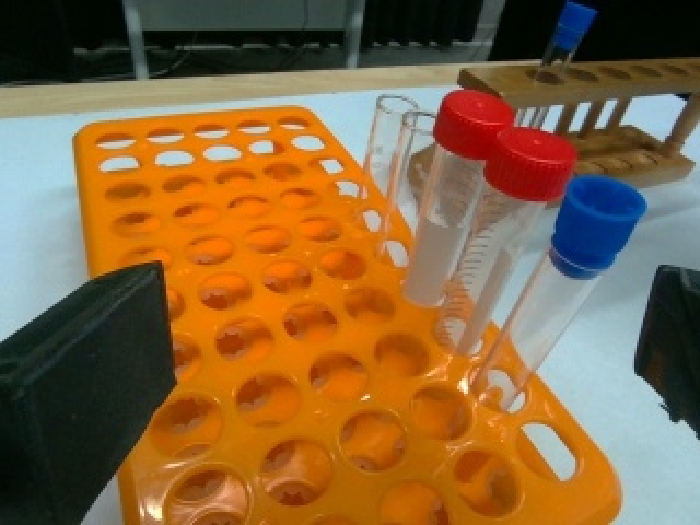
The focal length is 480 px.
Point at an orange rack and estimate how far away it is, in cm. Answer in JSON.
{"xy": [318, 425], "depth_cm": 13.2}
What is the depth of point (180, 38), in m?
1.952
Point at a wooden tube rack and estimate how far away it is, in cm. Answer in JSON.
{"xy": [620, 152], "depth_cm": 37.4}
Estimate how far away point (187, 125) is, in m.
0.243
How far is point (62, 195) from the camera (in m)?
0.263
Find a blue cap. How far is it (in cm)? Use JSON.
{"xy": [602, 211], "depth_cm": 10.2}
